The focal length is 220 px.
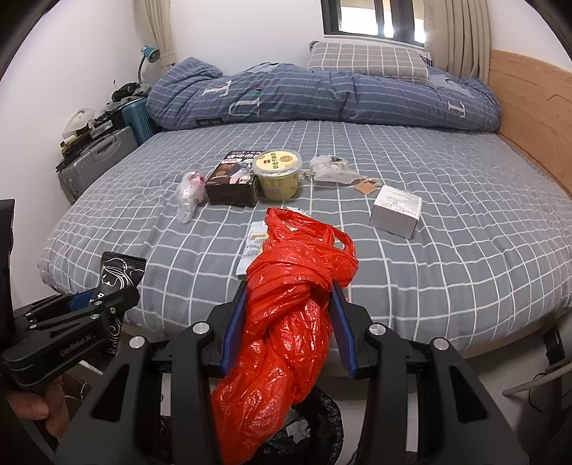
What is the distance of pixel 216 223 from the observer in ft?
1.180

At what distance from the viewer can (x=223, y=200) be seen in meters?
0.386

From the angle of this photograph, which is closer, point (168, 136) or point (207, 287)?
point (207, 287)

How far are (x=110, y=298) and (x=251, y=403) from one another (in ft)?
0.457

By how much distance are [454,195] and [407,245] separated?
0.757 feet

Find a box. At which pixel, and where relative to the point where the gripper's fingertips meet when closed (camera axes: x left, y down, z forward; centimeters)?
[234, 184], offset (9.8, -11.9, 23.2)

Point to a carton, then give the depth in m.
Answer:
[395,211], 0.287 m

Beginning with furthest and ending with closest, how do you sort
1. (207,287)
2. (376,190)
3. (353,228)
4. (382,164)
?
1. (382,164)
2. (376,190)
3. (353,228)
4. (207,287)

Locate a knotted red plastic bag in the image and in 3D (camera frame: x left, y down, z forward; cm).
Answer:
[286,322], at (0.2, 4.3, 10.1)

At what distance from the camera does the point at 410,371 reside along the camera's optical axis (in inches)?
2.44

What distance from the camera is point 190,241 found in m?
0.319

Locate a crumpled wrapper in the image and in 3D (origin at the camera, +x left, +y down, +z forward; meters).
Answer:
(190, 195), at (0.179, -0.067, 0.357)

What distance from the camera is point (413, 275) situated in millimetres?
246

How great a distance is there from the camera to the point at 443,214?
33.5 cm

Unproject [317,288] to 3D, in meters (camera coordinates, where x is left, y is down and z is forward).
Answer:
(-0.013, 0.028, 0.110)

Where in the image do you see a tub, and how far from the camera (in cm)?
(278, 174), 34.9 cm

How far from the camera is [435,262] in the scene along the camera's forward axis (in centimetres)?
25.9

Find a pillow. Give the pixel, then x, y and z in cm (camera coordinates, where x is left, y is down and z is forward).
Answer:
[368,59], at (-37.9, -85.0, 78.2)

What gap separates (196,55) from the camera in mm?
977

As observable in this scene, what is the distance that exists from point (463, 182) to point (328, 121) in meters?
0.602

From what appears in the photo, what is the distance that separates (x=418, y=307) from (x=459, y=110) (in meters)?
1.034

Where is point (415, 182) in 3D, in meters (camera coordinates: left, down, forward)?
(-0.270, -0.111, 0.418)

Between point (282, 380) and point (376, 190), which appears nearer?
point (282, 380)
